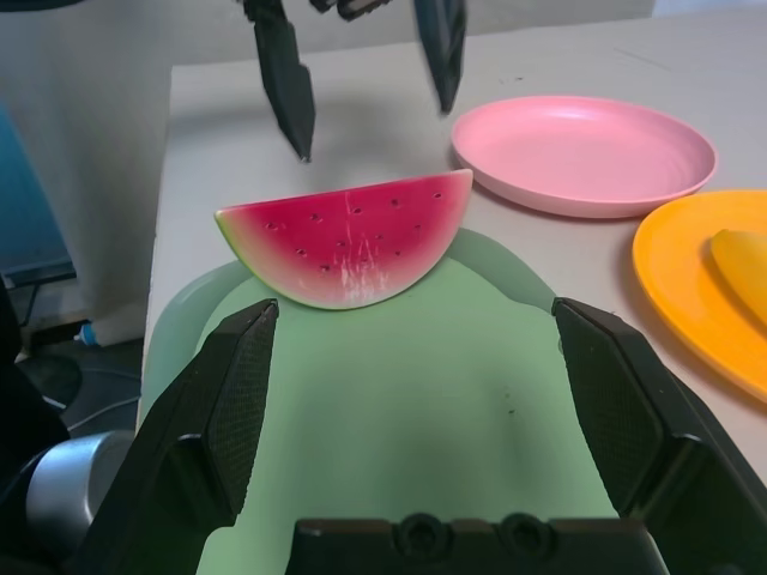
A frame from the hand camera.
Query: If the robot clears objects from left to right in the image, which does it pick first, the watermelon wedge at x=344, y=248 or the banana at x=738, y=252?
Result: The watermelon wedge.
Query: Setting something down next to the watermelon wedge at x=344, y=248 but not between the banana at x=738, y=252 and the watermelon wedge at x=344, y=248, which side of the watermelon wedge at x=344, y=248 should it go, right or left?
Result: Left.
